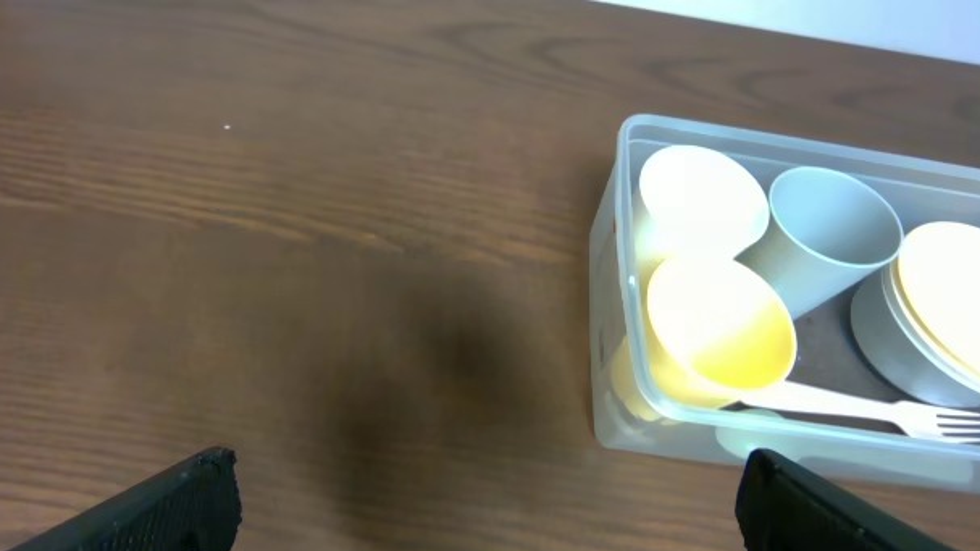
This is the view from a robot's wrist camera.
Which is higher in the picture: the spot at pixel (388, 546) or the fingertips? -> the fingertips
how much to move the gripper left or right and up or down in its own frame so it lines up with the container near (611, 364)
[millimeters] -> 68 millimeters right / 85 millimeters down
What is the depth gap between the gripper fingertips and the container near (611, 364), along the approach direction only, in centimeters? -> about 16.2 centimeters
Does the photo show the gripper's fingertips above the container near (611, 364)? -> no
